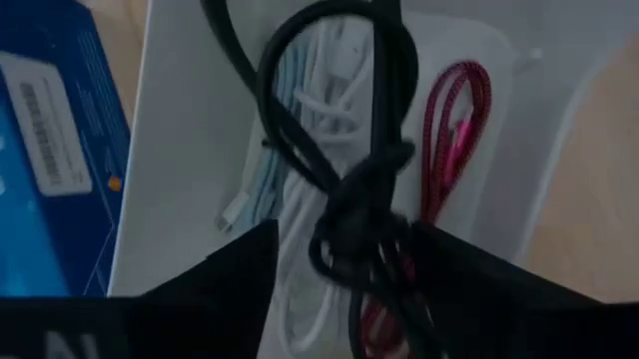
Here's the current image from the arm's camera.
[request] How much more forward travel do the fingers need to be level with the white tray @ (191,150)?
[a] 82 mm [b] 40 mm
[reply] b
[request] Is the white tray @ (191,150) left or right of the gripper, and by how much?
[a] right 67 mm [b] left 67 mm
[reply] b
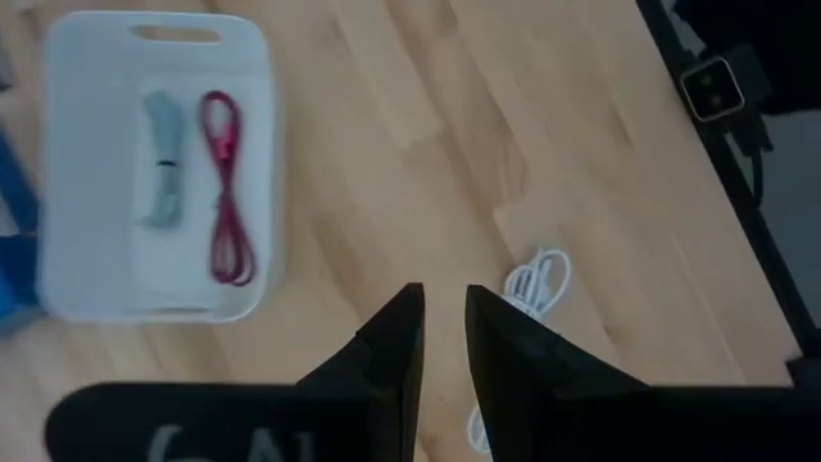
[request] How much more forward travel do the fingers need to be level with the tray @ (77,153)?
[a] 178 mm [b] 270 mm
[reply] a
[request] Is the tray @ (77,153) left or right of the gripper, and by how much?
[a] left 234 mm [b] right 234 mm
[reply] a
